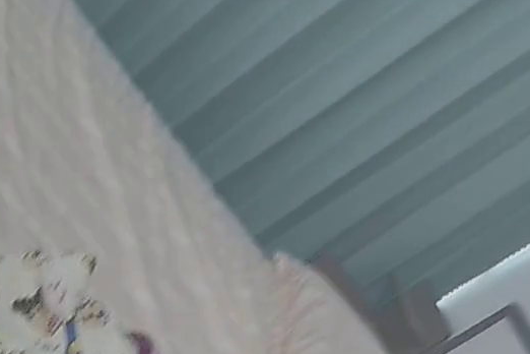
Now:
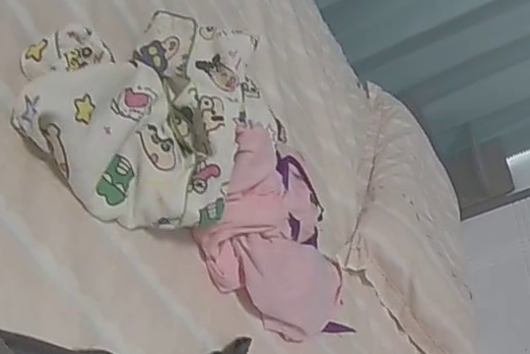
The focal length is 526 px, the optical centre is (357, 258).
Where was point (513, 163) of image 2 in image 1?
[445, 305]
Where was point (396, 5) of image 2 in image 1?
[296, 164]
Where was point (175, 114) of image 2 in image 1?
out of view
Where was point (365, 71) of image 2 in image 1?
[270, 240]
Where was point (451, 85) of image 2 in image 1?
[367, 236]
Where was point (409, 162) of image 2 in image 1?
[325, 337]
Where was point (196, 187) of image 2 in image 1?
out of view
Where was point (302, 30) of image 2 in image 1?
[186, 213]
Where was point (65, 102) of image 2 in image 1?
out of view
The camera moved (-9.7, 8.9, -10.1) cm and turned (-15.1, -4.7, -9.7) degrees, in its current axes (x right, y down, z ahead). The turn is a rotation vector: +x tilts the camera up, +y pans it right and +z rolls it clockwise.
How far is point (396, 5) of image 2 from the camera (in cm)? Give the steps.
In image 1: (296, 164)
Lens distortion: too large to triangulate
Estimated depth ≈ 155.8 cm
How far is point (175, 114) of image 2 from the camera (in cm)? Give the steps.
In image 1: out of view, so can't triangulate
Estimated depth ≈ 51.0 cm
